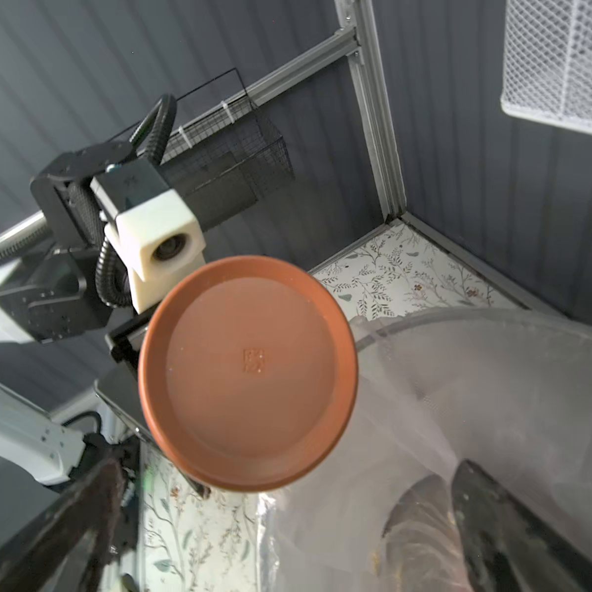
Operator: How far back from the lens is the terracotta lid at (246,375) in inches?
Robot: 4.6 inches.
Operator: Estimate the terracotta lid at (246,375)'s real width, not how big it looks in the image. Report lengths in inches.
Robot: 3.0 inches.
